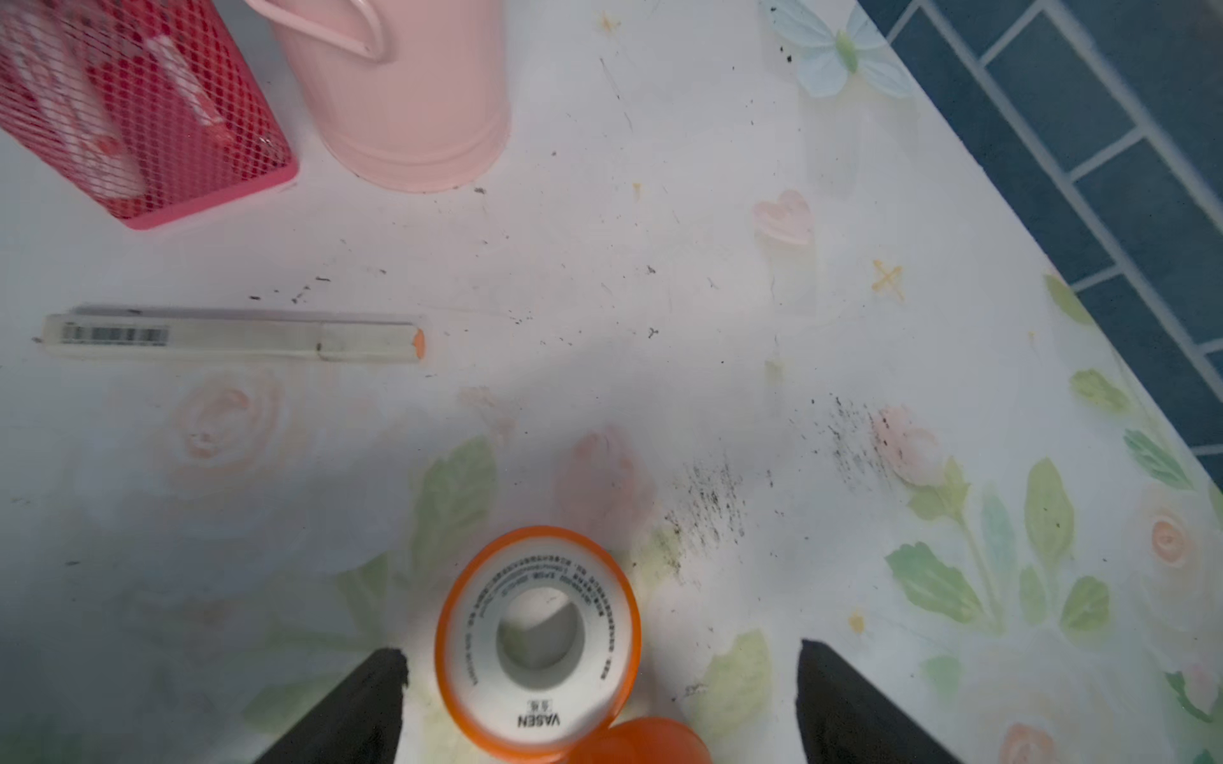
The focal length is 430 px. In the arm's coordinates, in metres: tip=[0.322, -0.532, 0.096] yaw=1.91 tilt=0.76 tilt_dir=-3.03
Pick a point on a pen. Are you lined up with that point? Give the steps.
Pen: pixel (232, 338)
Going straight down, the gripper lands at: (557, 598)
Error right in the picture ≈ -0.127 m
Error up in the picture ≈ 0.091 m
Picture right, in the arm's axes = (cos(yaw), sin(yaw)) = (cos(1.91), sin(1.91)) = (-0.333, 0.943)
Picture up, in the arm's axes = (-sin(yaw), cos(yaw)) = (-0.943, -0.333)
Move = error right × picture right + error up × picture up = -0.127 × (-0.333, 0.943) + 0.091 × (-0.943, -0.333) = (-0.044, -0.150) m
Goal = tip + move = (0.322, -0.532) + (-0.044, -0.150) = (0.278, -0.682) m
Length of the move = √((-0.044)² + (-0.150)²) = 0.156 m
Lined up (within 0.02 m)? 0.156 ≥ 0.02, so no
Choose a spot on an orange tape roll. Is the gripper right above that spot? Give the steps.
Orange tape roll: pixel (537, 641)
Going straight down, the gripper lands at: (557, 598)
Error right in the picture ≈ -0.007 m
Error up in the picture ≈ -0.014 m
Picture right, in the arm's axes = (cos(yaw), sin(yaw)) = (cos(1.91), sin(1.91)) = (-0.333, 0.943)
Picture up, in the arm's axes = (-sin(yaw), cos(yaw)) = (-0.943, -0.333)
Move = error right × picture right + error up × picture up = -0.007 × (-0.333, 0.943) + (-0.014) × (-0.943, -0.333) = (0.016, -0.002) m
Goal = tip + move = (0.322, -0.532) + (0.016, -0.002) = (0.338, -0.534) m
Length of the move = √(0.016² + (-0.002)²) = 0.016 m
Lined up (within 0.02 m)? 0.016 < 0.02, so yes
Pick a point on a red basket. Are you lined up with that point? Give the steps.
Red basket: pixel (133, 107)
Going straight down, the gripper lands at: (557, 598)
Error right in the picture ≈ -0.147 m
Error up in the picture ≈ 0.152 m
Picture right, in the arm's axes = (cos(yaw), sin(yaw)) = (cos(1.91), sin(1.91)) = (-0.333, 0.943)
Picture up, in the arm's axes = (-sin(yaw), cos(yaw)) = (-0.943, -0.333)
Move = error right × picture right + error up × picture up = -0.147 × (-0.333, 0.943) + 0.152 × (-0.943, -0.333) = (-0.094, -0.189) m
Goal = tip + move = (0.322, -0.532) + (-0.094, -0.189) = (0.228, -0.721) m
Length of the move = √((-0.094)² + (-0.189)²) = 0.211 m
Lined up (within 0.02 m)? 0.211 ≥ 0.02, so no
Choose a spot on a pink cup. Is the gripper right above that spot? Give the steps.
Pink cup: pixel (403, 100)
Going straight down, the gripper lands at: (557, 598)
Error right in the picture ≈ -0.065 m
Error up in the picture ≈ 0.165 m
Picture right, in the arm's axes = (cos(yaw), sin(yaw)) = (cos(1.91), sin(1.91)) = (-0.333, 0.943)
Picture up, in the arm's axes = (-sin(yaw), cos(yaw)) = (-0.943, -0.333)
Move = error right × picture right + error up × picture up = -0.065 × (-0.333, 0.943) + 0.165 × (-0.943, -0.333) = (-0.134, -0.116) m
Goal = tip + move = (0.322, -0.532) + (-0.134, -0.116) = (0.188, -0.648) m
Length of the move = √((-0.134)² + (-0.116)²) = 0.177 m
Lined up (within 0.02 m)? 0.177 ≥ 0.02, so no
